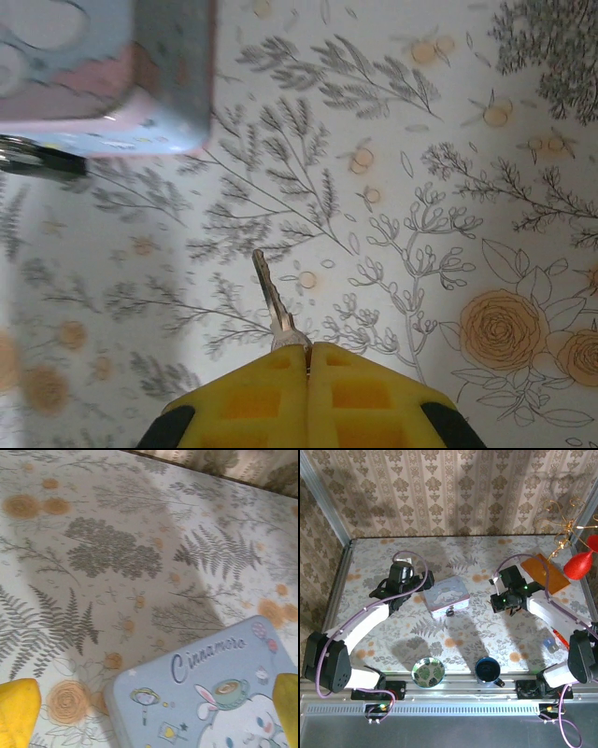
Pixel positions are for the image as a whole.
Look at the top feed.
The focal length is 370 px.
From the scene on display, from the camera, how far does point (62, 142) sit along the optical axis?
0.173 m

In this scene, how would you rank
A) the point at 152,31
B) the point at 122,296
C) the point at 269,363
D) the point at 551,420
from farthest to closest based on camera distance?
the point at 122,296, the point at 551,420, the point at 152,31, the point at 269,363

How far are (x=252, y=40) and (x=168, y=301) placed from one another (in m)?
0.151

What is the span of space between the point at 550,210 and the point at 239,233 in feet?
0.509

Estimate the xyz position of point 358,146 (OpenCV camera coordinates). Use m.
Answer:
(0.029, -0.039, 0.187)

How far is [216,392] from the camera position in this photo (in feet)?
0.224

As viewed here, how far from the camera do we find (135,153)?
204 mm

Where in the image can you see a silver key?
(272, 297)

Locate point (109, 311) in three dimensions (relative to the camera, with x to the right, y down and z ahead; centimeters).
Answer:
(-11.1, 5.1, 20.9)

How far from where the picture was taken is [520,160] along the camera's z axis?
0.572 ft

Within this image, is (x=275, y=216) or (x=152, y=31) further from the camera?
(x=275, y=216)

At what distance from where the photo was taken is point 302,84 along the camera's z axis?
193mm

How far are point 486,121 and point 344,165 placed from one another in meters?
0.072

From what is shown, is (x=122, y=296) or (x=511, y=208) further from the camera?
(x=122, y=296)

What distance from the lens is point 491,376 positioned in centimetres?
17.5

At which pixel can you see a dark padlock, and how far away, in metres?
(42, 161), 0.186 metres

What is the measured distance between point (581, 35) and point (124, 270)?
0.867ft

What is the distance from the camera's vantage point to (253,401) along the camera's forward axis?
2.87 inches

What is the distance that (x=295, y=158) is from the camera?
0.193 meters
